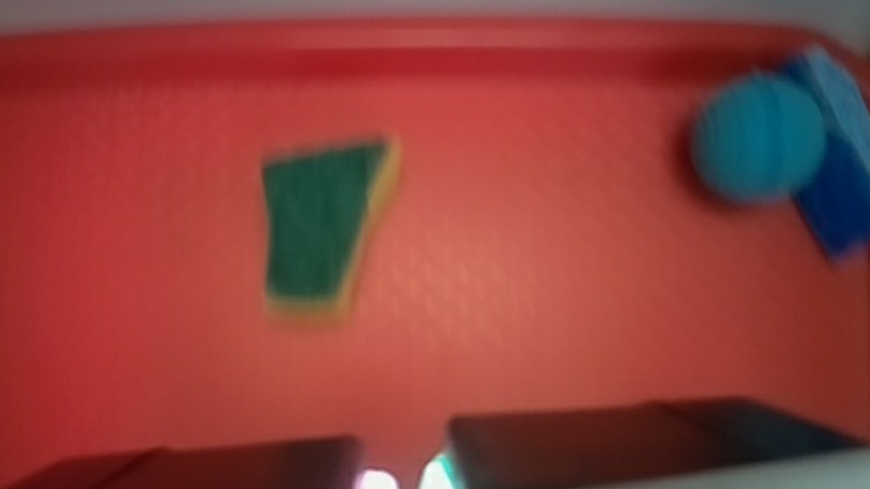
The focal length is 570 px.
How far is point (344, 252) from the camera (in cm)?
18.9
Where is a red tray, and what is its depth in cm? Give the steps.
Location: (555, 267)
Edges: (401, 21), (415, 475)
Apparent size = √((415 - 401)² + (475 - 21)²) = 454 px
Actual size ≈ 15.4 cm
Depth = focal length · actual size / apparent size = 570 · 15.4 / 454 = 19.3 cm
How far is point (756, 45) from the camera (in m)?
0.20
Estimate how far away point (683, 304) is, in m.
0.20
